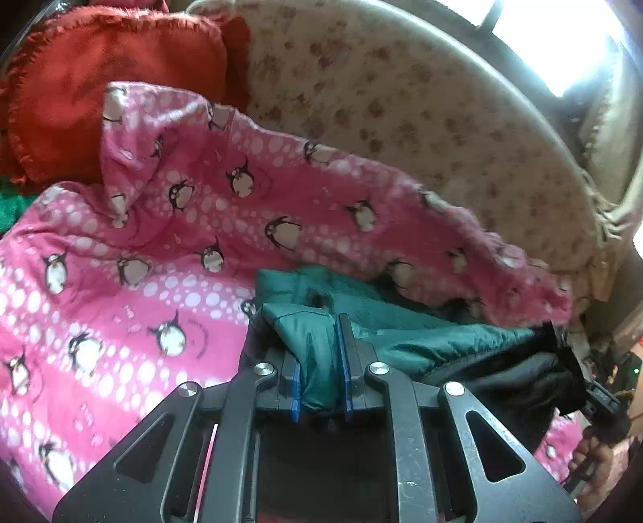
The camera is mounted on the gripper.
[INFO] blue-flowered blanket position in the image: No blue-flowered blanket in this image
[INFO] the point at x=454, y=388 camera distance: 7 centimeters
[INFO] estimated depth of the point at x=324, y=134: 34 centimeters
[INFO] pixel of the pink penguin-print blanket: x=140, y=262
